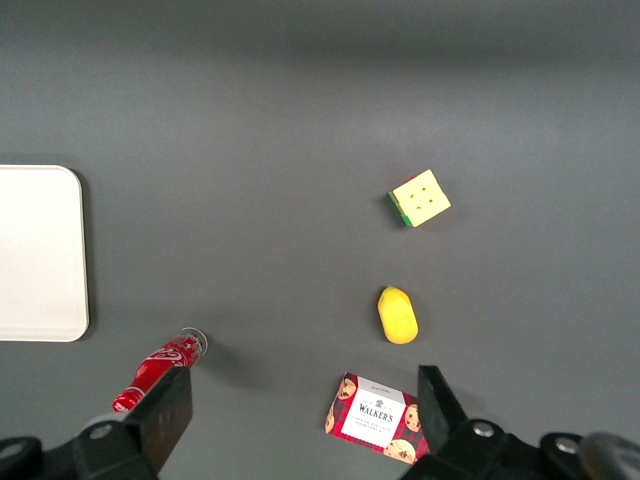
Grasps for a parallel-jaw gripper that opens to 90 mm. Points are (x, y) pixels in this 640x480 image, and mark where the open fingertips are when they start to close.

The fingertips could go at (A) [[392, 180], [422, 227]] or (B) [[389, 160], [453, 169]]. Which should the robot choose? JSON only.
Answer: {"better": "A", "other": "slips"}

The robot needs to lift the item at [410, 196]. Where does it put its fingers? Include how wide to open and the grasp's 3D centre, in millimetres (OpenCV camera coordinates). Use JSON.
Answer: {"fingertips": [[391, 213], [440, 184]], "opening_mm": 78, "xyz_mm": [127, -57, 534]}

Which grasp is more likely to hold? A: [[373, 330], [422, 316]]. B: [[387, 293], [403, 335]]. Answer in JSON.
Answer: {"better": "A", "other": "too_narrow"}

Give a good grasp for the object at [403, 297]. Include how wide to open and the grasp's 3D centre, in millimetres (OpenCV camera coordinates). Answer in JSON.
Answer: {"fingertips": [[373, 320], [417, 308]], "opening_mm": 66, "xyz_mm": [102, 107, 557]}

